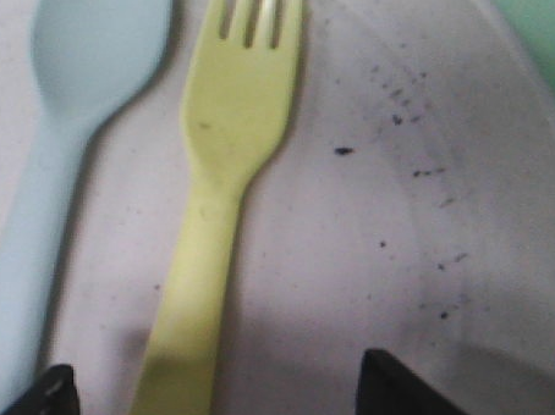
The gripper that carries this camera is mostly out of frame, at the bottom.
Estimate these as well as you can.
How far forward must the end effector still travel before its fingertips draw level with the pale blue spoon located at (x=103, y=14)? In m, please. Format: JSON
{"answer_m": 0.05}

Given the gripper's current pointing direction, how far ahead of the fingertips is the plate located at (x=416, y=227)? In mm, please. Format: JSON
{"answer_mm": 34}

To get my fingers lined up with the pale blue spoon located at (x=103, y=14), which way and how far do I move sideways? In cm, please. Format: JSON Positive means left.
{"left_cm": 3}

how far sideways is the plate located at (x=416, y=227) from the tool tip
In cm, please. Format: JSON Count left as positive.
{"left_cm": -4}

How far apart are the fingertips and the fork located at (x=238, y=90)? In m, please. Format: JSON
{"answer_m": 0.07}

